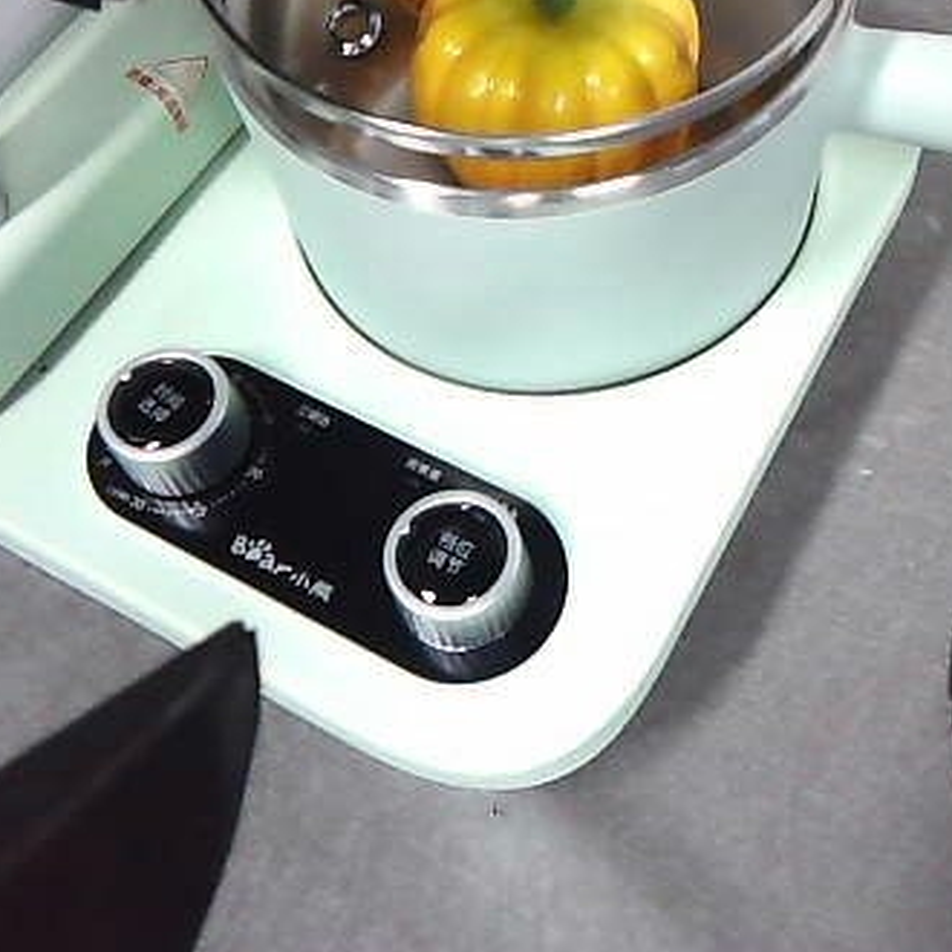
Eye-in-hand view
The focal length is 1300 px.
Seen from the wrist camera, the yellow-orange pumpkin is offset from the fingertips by 13 mm left.
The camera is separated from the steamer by 302 mm.
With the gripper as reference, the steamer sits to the left.
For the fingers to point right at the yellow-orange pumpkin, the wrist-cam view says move up.
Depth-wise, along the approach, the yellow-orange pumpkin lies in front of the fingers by 238 mm.
